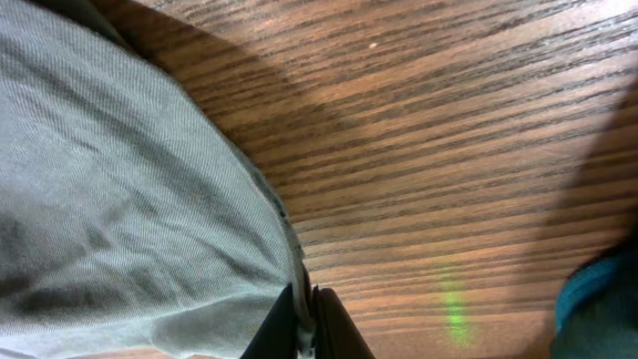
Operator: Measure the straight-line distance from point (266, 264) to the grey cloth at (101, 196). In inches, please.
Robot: Roughly 2.0 in in a straight line.
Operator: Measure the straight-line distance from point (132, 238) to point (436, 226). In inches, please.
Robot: Roughly 3.5 in in a straight line.
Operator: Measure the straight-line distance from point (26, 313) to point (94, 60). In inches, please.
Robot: Roughly 4.8 in in a straight line.
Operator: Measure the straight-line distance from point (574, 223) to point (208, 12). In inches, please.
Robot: Roughly 4.2 in in a straight line.
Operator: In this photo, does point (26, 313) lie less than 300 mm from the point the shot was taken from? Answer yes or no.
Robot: Yes
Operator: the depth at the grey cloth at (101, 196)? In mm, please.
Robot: The grey cloth at (101, 196) sits about 92 mm away.
